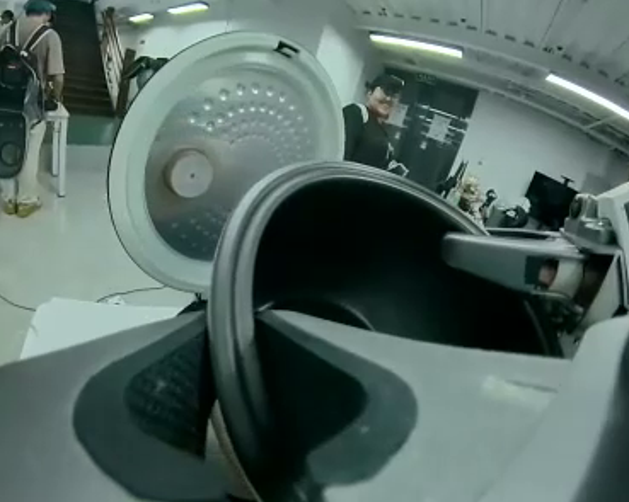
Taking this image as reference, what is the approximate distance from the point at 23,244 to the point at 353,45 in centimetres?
441.7

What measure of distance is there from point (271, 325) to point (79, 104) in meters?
5.01

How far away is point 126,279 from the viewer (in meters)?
1.29

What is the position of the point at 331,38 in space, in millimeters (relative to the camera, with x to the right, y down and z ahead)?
(394, -2643, 2646)

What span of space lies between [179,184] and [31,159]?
2.02m

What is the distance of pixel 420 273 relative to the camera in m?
0.21

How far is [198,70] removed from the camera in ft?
0.45

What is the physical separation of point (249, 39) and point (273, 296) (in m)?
0.19

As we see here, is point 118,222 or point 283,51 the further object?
point 283,51

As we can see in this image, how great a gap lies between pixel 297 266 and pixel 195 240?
0.12 metres

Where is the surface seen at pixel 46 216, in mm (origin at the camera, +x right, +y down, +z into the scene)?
(-1940, -136, 1241)

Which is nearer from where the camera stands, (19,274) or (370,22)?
(19,274)

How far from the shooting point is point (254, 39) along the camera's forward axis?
0.15 metres

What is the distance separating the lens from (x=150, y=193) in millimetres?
167

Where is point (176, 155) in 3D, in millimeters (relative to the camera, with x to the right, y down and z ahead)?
(-103, -71, 165)

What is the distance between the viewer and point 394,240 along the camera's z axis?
0.651 ft

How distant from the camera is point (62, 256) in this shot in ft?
3.67

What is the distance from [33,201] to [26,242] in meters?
0.44

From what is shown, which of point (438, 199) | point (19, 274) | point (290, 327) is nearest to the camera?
point (290, 327)

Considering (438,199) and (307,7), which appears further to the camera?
(307,7)

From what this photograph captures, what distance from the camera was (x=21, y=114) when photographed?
2.299ft

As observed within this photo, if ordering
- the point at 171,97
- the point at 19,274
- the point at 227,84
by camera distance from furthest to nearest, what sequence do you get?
the point at 19,274, the point at 227,84, the point at 171,97

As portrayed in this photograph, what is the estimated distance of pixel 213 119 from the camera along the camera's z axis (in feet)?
0.57
